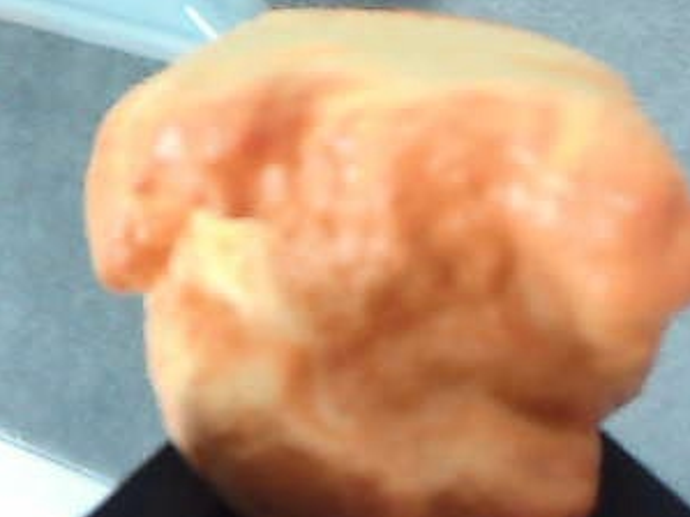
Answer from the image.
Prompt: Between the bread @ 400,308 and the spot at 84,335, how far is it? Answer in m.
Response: The spot at 84,335 and the bread @ 400,308 sit about 0.285 meters from each other.

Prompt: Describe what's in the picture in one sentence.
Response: A blurry close-up of a lumpy orange-brown and tan item, possibly bread or some other food, in front of a grey surface with dark shapes at the bottom corners.

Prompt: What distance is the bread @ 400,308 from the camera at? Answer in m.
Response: The depth of the bread @ 400,308 is 0.074 meters.

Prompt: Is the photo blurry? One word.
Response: Yes

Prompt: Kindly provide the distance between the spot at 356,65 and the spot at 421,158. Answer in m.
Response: The segment joining the spot at 356,65 and the spot at 421,158 has a length of 0.013 meters.

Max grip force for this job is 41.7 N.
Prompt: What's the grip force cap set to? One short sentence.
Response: The grip force cap is 41.7 N.

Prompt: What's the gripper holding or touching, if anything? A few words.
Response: Apparently a lumpy orange-brown item

